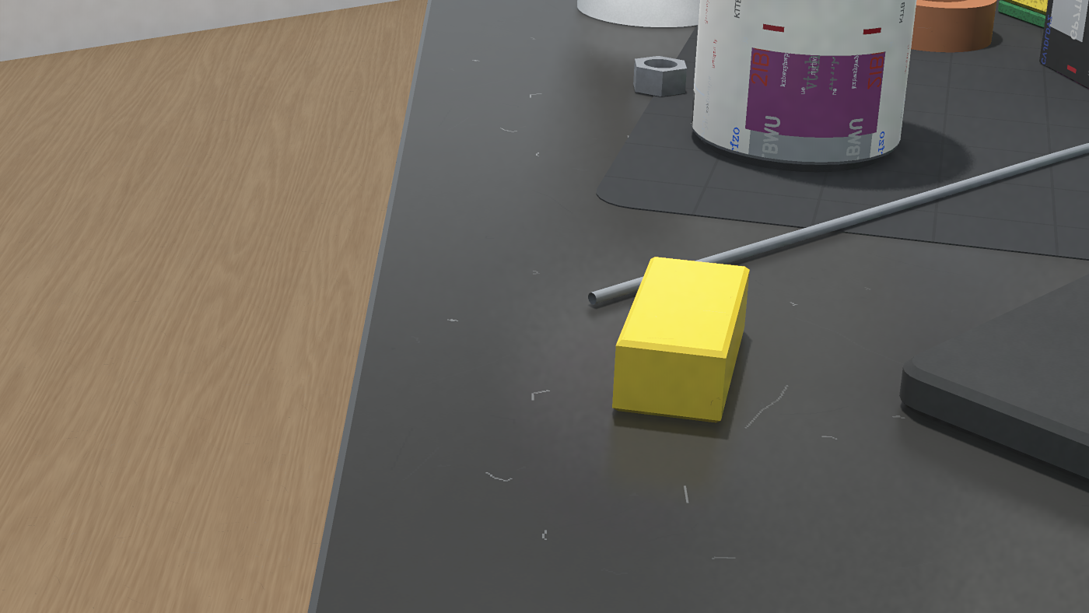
1. In this picture, how far from the camera is the nut @ (660,76)?
72 cm
2. What distance is the block @ (681,340) from the camera at?
47 cm
3. What is the distance between the camera and pixel (193,508)?
211 cm
4. What's the depth to pixel (501,480)?
44 cm
5. Tell me the distance from the viewpoint to pixel (879,50).
64 cm
6. Pixel (660,15) — depth?
82 cm
7. Is it pixel (701,31) or pixel (401,250) that's closer to the camera?
Pixel (401,250)
8. Where along the depth axis is pixel (775,45), counting from the camera?
63 cm
